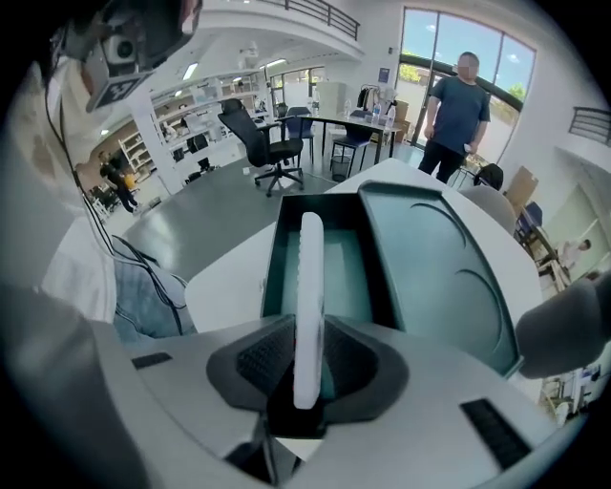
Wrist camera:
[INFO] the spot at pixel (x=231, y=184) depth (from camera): 176.3 centimetres.
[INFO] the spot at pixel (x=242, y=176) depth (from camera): 189.3 centimetres.
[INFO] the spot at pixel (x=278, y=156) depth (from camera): 128.5 centimetres.
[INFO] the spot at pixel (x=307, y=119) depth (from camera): 137.5 centimetres.
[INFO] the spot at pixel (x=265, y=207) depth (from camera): 143.9 centimetres.
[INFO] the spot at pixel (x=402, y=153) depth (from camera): 276.5 centimetres.
